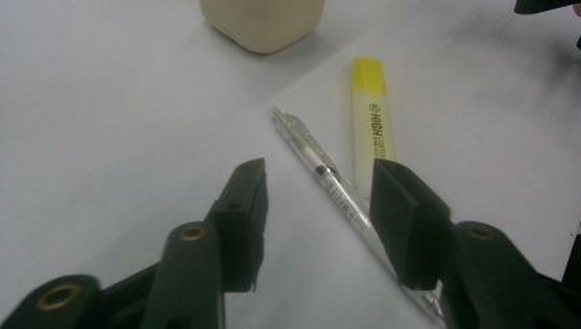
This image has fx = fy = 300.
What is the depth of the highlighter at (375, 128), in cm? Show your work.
True size ≈ 2.3 cm
Opposite edges: (352, 129), (389, 128)
Apparent size = √((389 - 352)² + (129 - 128)²) = 37 px
Depth = focal length · true size / apparent size = 300 · 2.3 / 37 = 18.6 cm
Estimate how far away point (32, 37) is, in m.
0.211
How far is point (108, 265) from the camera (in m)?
0.134
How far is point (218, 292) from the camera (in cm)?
5.4
